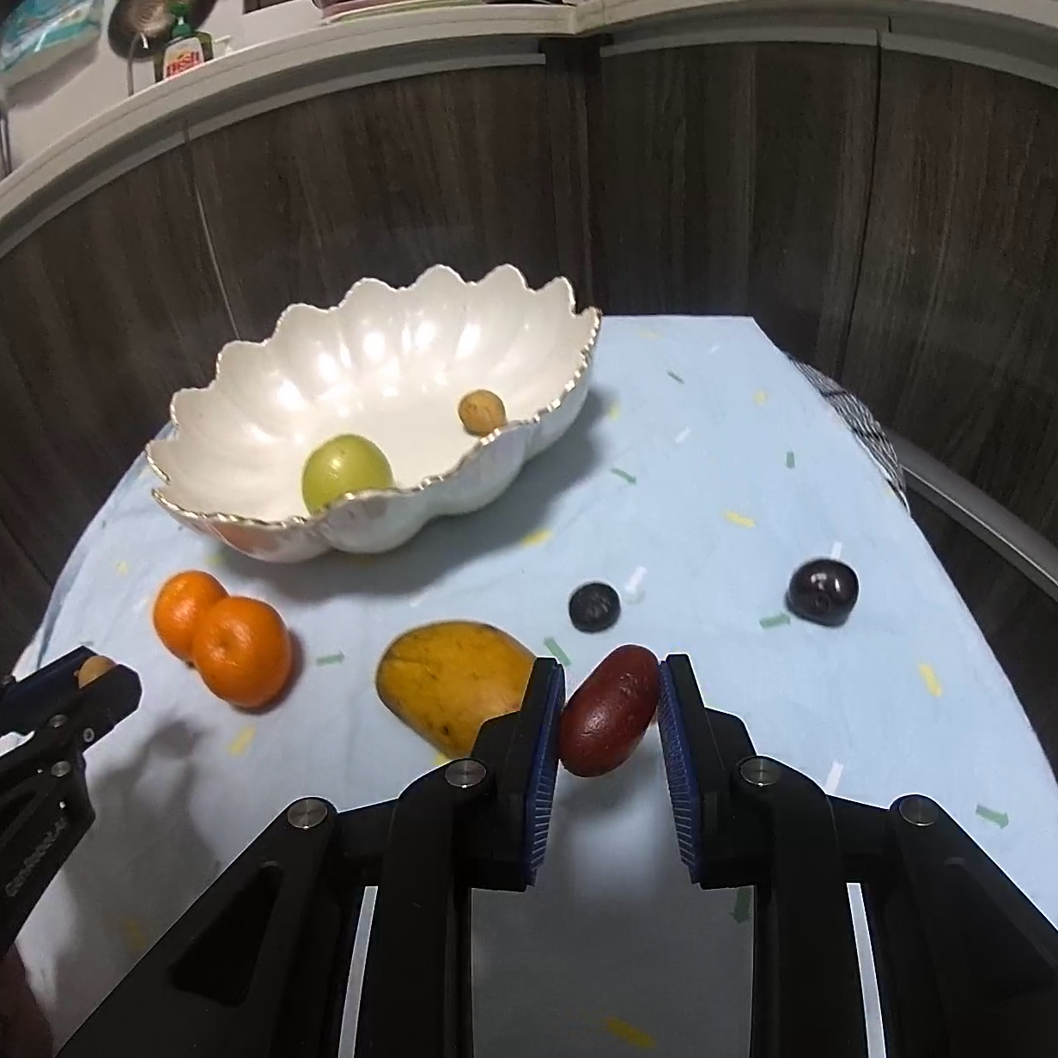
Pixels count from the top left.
**Estimate depth: the light blue patterned cloth located at (703, 471).**
Its depth is about 0.282 m.

**In the real world, how wide is the dark red oblong fruit located at (608, 714)?**
0.017 m wide.

**How far does the dark red oblong fruit located at (608, 714) lie from the point of view of this shot?**
Looks like 0.109 m.

**Can you measure the light blue patterned cloth located at (703, 471) to the dark red oblong fruit located at (608, 714)?**
Around 0.195 m, point to point.

